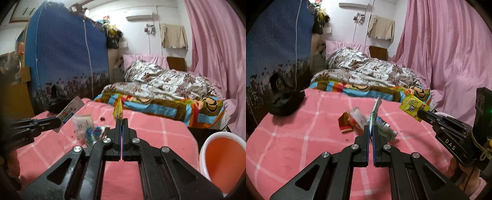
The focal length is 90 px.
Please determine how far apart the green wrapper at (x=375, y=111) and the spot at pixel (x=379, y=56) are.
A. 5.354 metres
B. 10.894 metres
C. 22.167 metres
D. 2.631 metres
D.
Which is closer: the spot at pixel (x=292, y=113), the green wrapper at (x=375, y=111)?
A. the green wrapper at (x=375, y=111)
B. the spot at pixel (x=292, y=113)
A.
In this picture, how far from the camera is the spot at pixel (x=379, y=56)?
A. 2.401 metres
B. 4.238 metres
A.
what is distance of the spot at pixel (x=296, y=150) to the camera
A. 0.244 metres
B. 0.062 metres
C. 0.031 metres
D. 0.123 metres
D.
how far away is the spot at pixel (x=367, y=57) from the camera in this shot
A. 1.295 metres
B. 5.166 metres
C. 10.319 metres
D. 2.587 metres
A.
